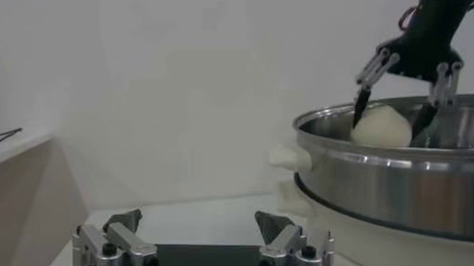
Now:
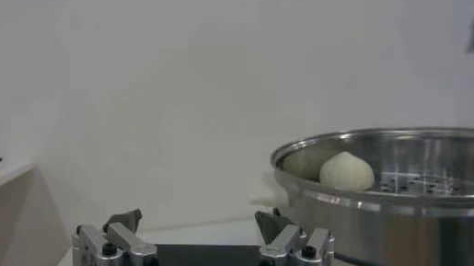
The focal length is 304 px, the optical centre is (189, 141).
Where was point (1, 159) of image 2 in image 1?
[21, 129]
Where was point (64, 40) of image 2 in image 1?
[82, 10]
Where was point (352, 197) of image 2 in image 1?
[381, 155]
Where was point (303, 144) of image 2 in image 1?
[328, 112]
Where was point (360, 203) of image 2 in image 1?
[389, 161]
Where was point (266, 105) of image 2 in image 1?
[286, 77]
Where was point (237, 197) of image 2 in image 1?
[254, 171]
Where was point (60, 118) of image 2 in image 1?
[78, 89]
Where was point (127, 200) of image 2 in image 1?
[143, 173]
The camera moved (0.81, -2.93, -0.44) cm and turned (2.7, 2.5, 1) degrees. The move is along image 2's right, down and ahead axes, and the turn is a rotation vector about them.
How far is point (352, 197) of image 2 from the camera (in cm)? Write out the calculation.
Same point in image 1: (381, 155)
Lens distortion: small
Corrected for the turn = (381, 155) rotated by (-2.7, -2.5, -1) degrees = (364, 166)
Shift in y = 166 - 197 = -31 px
Pixels from centre = 166 - 141 = 25 px
Depth = (focal length · move down - pixels from centre · move ahead) / shift = (304 · (-2.93) - 25 · (-0.44)) / (-31) = (-890.72 - (-11)) / (-31) = -879.72 / (-31) = 28.4 cm
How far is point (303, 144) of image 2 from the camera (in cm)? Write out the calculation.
Same point in image 1: (328, 112)
Lens distortion: small
Corrected for the turn = (328, 112) rotated by (-2.7, -2.5, -1) degrees = (311, 125)
Shift in y = 125 - 144 = -19 px
Pixels from centre = 125 - 141 = -16 px
Depth = (focal length · move down - pixels from centre · move ahead) / shift = (304 · (-2.93) - (-16) · (-0.44)) / (-19) = (-890.72 - 7.04) / (-19) = -897.76 / (-19) = 47.3 cm
